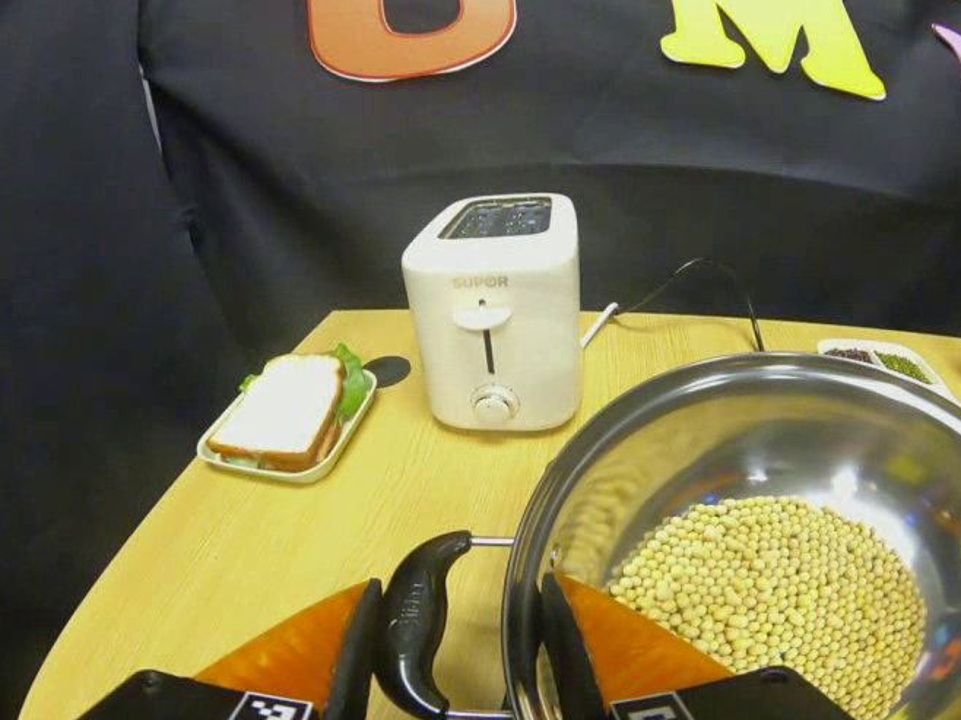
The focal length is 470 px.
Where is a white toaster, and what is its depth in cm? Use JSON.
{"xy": [488, 265], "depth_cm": 27.6}
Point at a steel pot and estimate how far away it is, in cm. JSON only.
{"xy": [774, 422], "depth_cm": 21.6}
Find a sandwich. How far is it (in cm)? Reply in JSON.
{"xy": [307, 393], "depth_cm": 35.0}
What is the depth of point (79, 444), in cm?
45.9
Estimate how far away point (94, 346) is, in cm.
46.3
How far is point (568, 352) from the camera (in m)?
0.319
